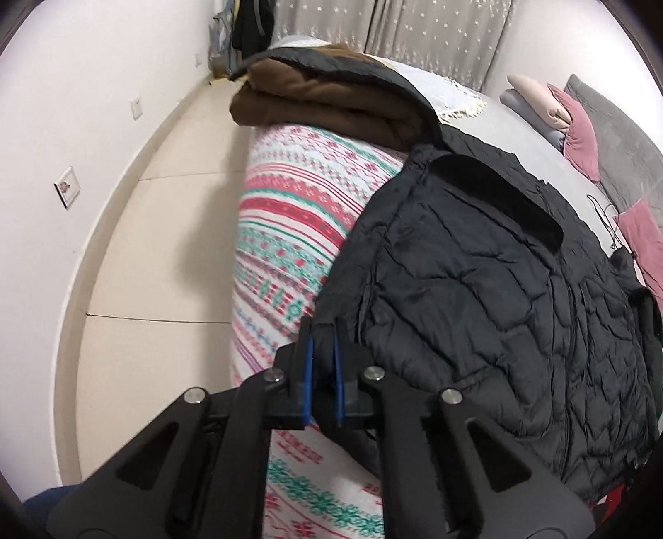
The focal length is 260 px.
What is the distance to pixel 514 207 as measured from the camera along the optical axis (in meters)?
0.241

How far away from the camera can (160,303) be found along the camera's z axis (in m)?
0.581

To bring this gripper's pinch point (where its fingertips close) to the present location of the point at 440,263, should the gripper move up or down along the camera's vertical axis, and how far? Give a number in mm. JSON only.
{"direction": "up", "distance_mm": 36}

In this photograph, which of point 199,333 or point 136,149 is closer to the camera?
point 199,333

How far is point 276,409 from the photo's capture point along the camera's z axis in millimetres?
66

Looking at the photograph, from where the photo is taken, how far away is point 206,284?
638 millimetres

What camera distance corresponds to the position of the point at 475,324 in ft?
0.571

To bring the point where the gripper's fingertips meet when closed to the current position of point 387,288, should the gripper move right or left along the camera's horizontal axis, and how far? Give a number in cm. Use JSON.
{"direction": "right", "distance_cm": 4.8}

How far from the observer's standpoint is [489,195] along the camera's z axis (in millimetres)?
251

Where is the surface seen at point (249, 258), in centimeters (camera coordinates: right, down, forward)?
(-6.3, -0.6, 21.3)

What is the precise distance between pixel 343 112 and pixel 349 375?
0.344 metres

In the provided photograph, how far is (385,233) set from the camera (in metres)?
0.220

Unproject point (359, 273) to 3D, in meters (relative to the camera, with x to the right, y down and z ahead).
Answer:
(0.027, 0.006, 0.186)

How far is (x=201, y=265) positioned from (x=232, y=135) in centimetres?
75.2

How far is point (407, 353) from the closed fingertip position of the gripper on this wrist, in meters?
0.066

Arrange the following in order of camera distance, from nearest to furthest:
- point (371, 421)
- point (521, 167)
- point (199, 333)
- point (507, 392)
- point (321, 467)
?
1. point (371, 421)
2. point (321, 467)
3. point (507, 392)
4. point (521, 167)
5. point (199, 333)

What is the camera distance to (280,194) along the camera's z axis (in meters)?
0.236

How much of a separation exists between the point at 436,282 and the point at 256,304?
141mm

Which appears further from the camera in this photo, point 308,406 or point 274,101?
point 274,101

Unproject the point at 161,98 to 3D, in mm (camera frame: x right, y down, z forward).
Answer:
(-795, -825, 874)

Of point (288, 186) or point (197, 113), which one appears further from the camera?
point (197, 113)

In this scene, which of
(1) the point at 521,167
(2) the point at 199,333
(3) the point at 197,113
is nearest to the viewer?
(1) the point at 521,167

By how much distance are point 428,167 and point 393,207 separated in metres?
0.098

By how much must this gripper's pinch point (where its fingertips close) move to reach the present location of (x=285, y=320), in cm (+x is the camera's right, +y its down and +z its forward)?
(-2.4, 0.1, 3.3)

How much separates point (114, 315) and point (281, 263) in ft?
2.150

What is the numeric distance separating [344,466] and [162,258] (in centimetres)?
73.8

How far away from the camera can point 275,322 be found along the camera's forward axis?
6.51 inches
